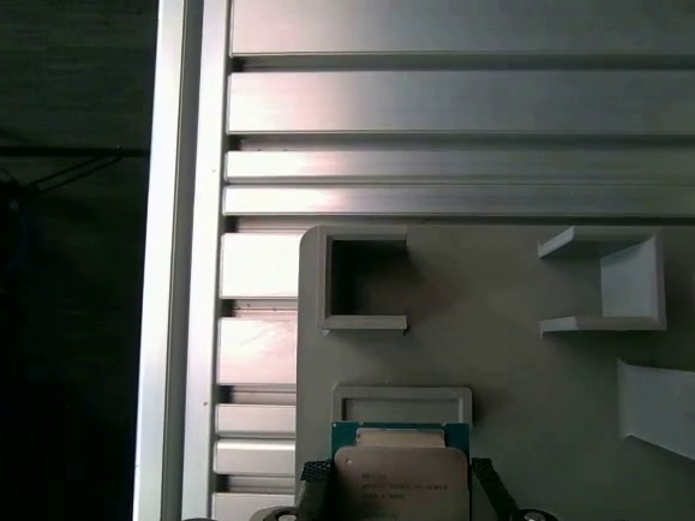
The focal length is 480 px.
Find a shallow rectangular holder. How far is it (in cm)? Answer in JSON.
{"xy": [401, 403], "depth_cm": 19.8}
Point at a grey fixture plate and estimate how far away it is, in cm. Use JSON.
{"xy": [493, 360], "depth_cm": 21.0}
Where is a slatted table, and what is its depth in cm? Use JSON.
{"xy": [469, 102], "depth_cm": 22.7}
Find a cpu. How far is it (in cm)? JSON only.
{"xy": [401, 509], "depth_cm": 13.5}
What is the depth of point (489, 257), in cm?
21.4
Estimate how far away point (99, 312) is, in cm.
108.3
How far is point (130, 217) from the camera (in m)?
1.103
